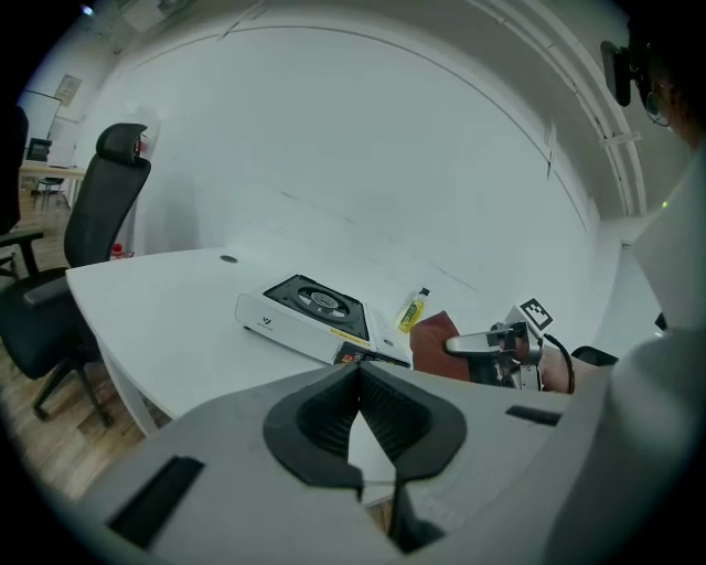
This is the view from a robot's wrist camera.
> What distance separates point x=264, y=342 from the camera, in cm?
Depth: 28.3 cm.
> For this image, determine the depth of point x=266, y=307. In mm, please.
Its depth is about 260 mm.
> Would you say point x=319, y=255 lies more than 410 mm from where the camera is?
yes
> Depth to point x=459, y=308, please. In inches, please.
Roughly 29.5 in from the viewpoint.
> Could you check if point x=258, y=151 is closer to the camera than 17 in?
no
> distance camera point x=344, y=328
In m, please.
Approximately 0.311 m.
